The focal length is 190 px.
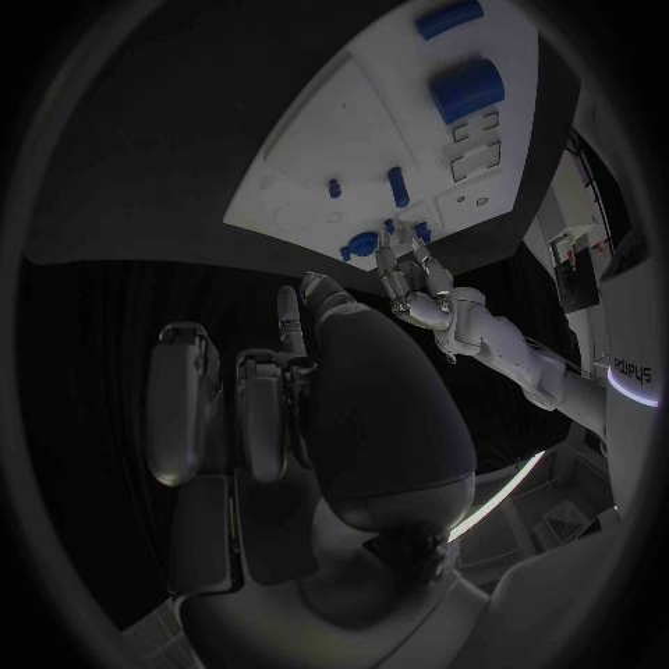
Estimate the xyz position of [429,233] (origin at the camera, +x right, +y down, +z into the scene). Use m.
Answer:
(0.198, -0.160, 0.318)

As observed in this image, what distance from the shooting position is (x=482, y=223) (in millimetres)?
313

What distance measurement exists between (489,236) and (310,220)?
1.566 ft

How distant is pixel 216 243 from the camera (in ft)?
0.83

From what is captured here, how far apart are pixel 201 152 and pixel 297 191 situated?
117mm

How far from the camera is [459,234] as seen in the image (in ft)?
1.19

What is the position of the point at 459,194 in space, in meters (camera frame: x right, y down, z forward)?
(0.200, -0.174, 0.217)

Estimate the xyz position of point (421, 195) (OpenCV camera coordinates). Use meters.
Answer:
(0.139, -0.168, 0.234)

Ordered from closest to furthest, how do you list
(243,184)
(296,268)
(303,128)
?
(303,128) < (243,184) < (296,268)

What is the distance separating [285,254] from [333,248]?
0.318 ft

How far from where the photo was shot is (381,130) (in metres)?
0.13

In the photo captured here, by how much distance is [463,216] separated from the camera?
0.904 ft

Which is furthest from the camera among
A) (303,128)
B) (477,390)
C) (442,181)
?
(477,390)

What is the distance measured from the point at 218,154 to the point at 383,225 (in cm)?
26.8

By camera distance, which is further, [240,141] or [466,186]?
[466,186]

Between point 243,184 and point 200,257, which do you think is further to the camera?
point 200,257

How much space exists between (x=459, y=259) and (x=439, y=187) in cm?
40.5

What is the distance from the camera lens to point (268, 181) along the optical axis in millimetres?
177

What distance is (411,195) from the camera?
0.23 m

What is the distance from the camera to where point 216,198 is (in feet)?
0.59

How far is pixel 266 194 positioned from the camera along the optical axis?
194 mm

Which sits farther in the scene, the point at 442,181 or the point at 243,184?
the point at 442,181

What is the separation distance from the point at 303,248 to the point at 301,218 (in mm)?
91
